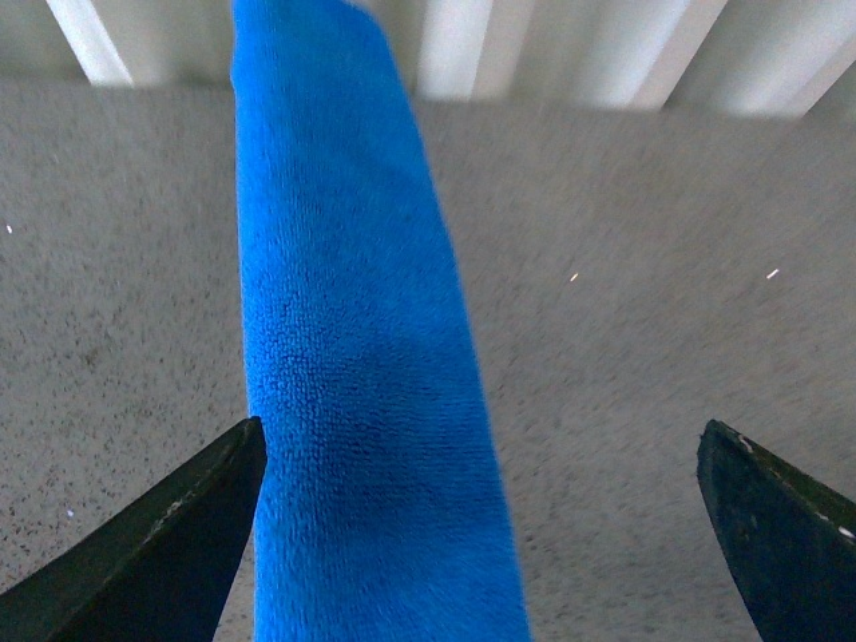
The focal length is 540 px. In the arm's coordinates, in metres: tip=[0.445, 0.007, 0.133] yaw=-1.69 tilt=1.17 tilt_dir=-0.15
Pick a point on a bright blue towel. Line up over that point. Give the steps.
Bright blue towel: pixel (384, 528)
Going straight down, the gripper lands at: (434, 549)
Error right in the image: about -0.016 m
Error up in the image: about 0.004 m
Image right, in the arm's axes = (cos(yaw), sin(yaw)) = (cos(-1.69), sin(-1.69)) = (-0.119, -0.993)
Image up, in the arm's axes = (-sin(yaw), cos(yaw)) = (0.993, -0.119)
Move = error right * image right + error up * image up = -0.016 * (-0.119, -0.993) + 0.004 * (0.993, -0.119) = (0.006, 0.015) m
Target = tip + move = (0.445, 0.007) + (0.006, 0.015) = (0.451, 0.022) m
Distance to move = sqrt(0.006^2 + 0.015^2) = 0.016 m
Already lined up (within 0.02 m)? 0.016 < 0.02, so yes
